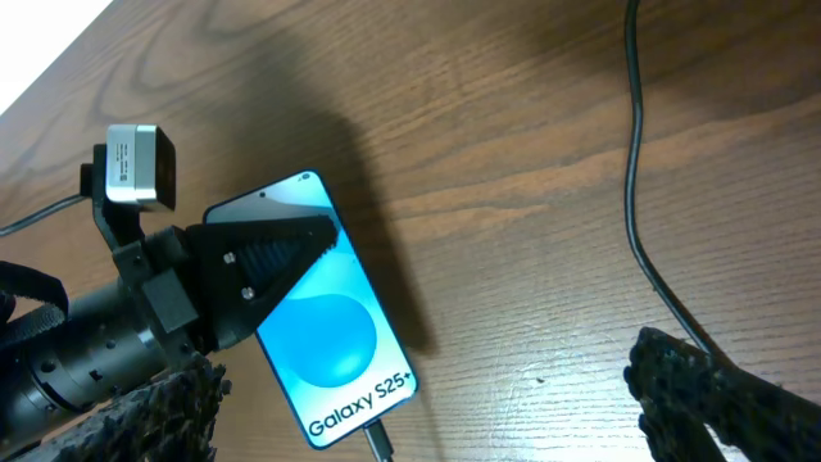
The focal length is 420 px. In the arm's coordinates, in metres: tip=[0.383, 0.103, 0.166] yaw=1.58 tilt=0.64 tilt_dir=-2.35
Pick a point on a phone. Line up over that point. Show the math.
Phone: at (326, 335)
Spot straight below the gripper: (544, 291)
Error right in the image ≈ -0.113 m
Error up in the image ≈ -0.027 m
Image right, in the arm's axes = (cos(yaw), sin(yaw)) = (cos(1.58), sin(1.58)) = (-0.009, 1.000)
Image up, in the arm's axes = (-sin(yaw), cos(yaw)) = (-1.000, -0.009)
Move = error right × image right + error up × image up = -0.113 × (-0.009, 1.000) + (-0.027) × (-1.000, -0.009) = (0.028, -0.113) m
New position = tip + move = (0.383, 0.103) + (0.028, -0.113) = (0.411, -0.010) m
Distance to move = √(0.028² + (-0.113)²) = 0.116 m
Lined up before the move (within 0.02 m)? 0.116 ≥ 0.02, so no
